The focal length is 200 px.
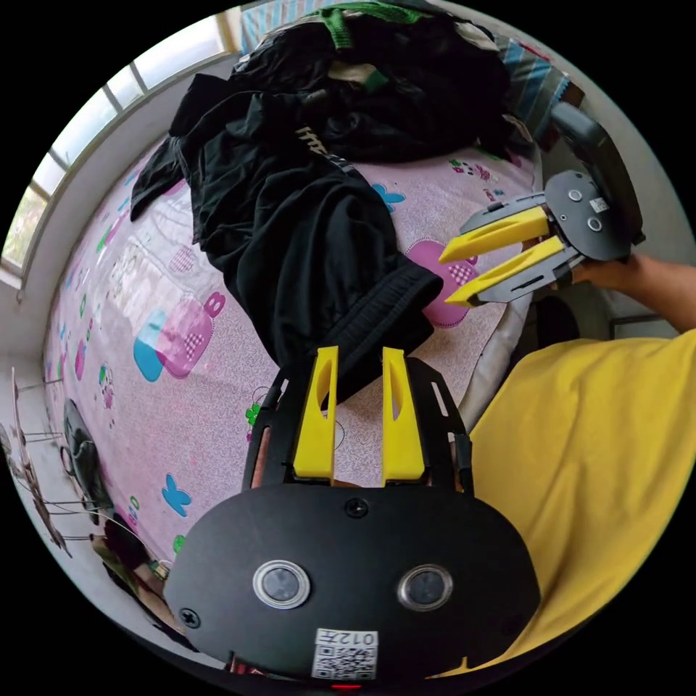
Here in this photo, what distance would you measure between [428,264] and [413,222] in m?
0.10

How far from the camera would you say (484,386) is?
11.69 inches

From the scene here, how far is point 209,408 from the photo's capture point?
11.94 inches

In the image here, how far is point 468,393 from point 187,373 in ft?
1.65

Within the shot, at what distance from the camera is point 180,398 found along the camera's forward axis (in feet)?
1.00

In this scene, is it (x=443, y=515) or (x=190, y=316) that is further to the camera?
(x=190, y=316)

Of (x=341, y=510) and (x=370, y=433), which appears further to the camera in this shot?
(x=370, y=433)

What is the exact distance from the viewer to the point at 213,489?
0.28m

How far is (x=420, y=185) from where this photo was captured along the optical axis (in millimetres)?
360

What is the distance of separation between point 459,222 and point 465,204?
0.08m

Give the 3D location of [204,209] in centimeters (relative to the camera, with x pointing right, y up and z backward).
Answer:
(-31.9, 31.4, -30.8)

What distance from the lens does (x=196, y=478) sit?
28.2 cm

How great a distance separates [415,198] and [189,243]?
52.2 cm

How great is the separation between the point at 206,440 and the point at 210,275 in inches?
12.41

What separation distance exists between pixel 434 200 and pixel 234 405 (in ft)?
1.88

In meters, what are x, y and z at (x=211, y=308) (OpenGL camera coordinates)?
(-0.261, 0.084, -0.324)

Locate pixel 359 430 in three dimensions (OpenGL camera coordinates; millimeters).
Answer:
(14, -116, -297)

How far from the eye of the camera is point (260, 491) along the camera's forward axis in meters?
0.05

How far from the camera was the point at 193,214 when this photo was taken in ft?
1.12

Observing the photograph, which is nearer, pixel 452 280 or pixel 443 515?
pixel 443 515

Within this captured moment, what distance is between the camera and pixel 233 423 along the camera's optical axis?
0.985 feet
